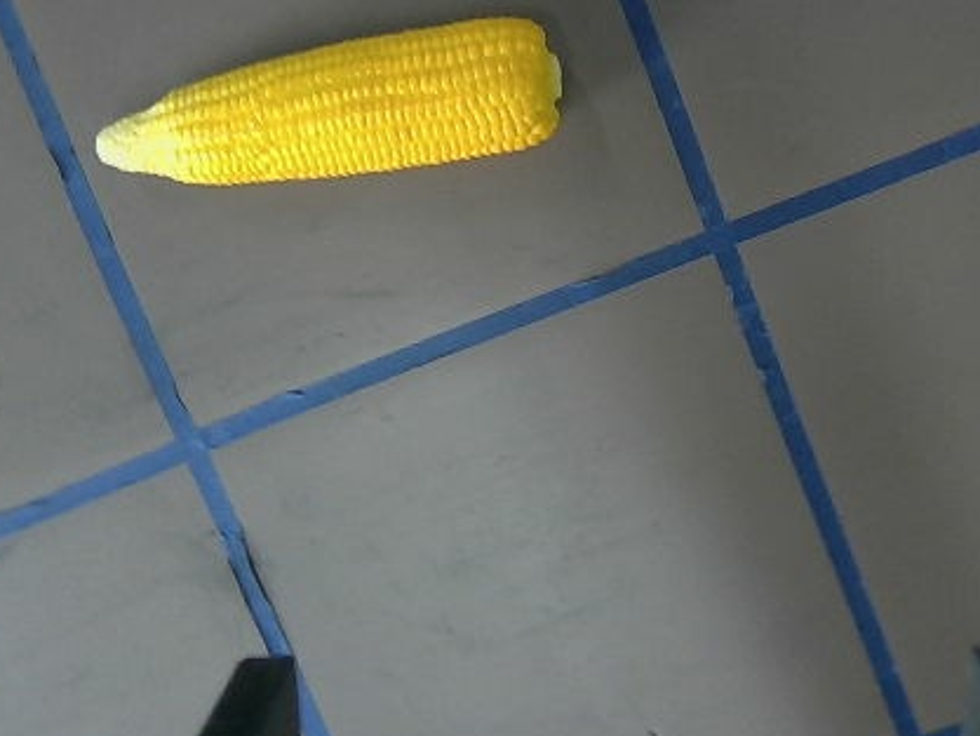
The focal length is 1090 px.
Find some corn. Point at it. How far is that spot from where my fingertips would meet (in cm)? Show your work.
Where the fingertips would meet: pixel (621, 676), depth: about 16.0 cm
Corn: pixel (454, 92), depth: about 39.6 cm
Forward = object depth - fingertip depth = 39.6 - 16.0 = 23.6 cm
Right of the fingertips: about -4.3 cm
Down from the fingertips: about -12.7 cm
Straight-line distance = sqrt(forward^2 + right^2 + down^2) = sqrt(23.6^2 + (-4.3)^2 + (-12.7)^2) = 27.1 cm
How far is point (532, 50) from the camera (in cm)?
39.9
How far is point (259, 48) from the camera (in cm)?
44.3
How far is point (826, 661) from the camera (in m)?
0.47
